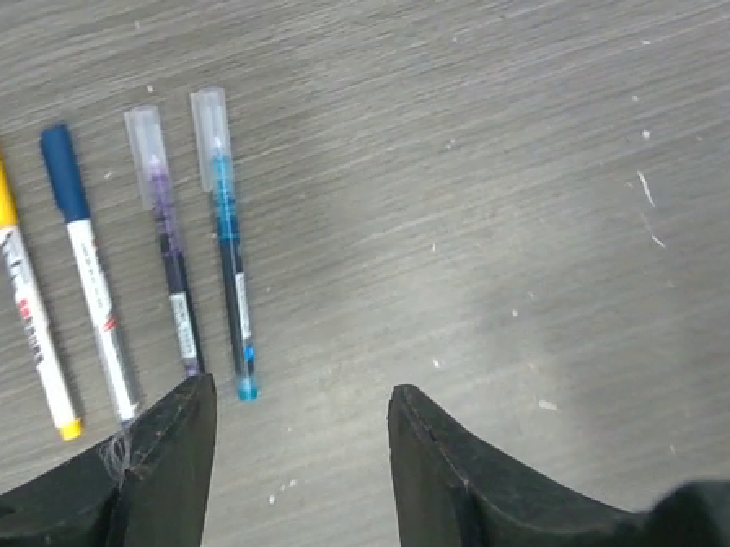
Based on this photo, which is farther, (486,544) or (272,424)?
(272,424)

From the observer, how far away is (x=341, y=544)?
0.31 m

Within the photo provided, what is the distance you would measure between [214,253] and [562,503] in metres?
0.24

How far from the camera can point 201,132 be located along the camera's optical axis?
0.28m

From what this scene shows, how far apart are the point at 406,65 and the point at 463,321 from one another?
0.12 meters

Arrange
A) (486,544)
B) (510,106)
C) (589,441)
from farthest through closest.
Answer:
(589,441) > (510,106) > (486,544)

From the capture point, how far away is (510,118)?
1.002 feet

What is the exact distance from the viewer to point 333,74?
29.2cm

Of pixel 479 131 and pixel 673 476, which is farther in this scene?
pixel 673 476

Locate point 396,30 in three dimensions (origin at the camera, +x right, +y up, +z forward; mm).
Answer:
(14, 108, 294)

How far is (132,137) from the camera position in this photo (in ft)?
0.90

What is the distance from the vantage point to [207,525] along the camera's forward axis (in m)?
0.30

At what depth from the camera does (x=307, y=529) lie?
0.31 m

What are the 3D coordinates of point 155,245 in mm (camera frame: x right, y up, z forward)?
(-96, 13, 286)

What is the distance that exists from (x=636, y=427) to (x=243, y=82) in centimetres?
25.4

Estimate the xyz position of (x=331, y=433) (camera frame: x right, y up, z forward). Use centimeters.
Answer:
(-1.6, -7.8, 30.6)

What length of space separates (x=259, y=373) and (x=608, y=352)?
17.1cm

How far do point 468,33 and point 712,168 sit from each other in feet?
0.44

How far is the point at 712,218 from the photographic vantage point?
0.33 m

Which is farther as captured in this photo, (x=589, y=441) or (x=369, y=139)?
(x=589, y=441)

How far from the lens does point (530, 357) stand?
31.8 centimetres

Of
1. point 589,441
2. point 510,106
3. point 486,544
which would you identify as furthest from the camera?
point 589,441
